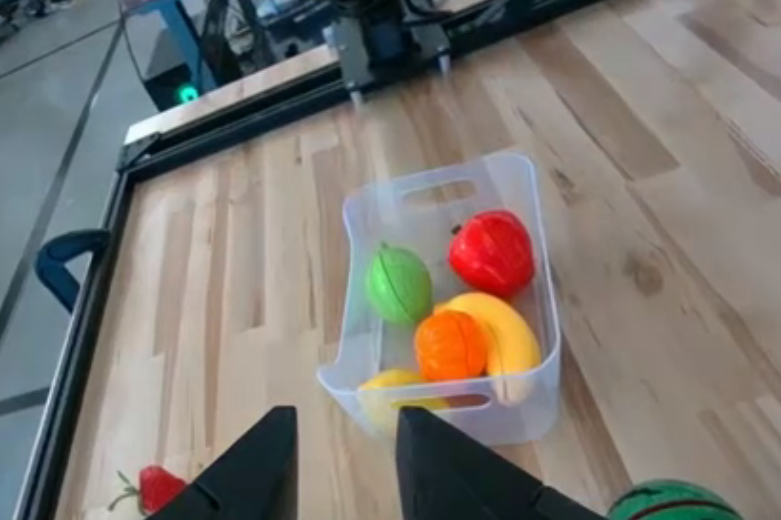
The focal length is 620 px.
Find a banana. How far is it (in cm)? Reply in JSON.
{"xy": [515, 355], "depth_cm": 38.4}
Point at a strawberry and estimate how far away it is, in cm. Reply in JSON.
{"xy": [159, 479], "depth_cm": 44.7}
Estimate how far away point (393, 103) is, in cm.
70.2
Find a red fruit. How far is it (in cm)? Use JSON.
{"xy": [490, 248], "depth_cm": 42.2}
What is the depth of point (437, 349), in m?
0.400
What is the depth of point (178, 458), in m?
0.477
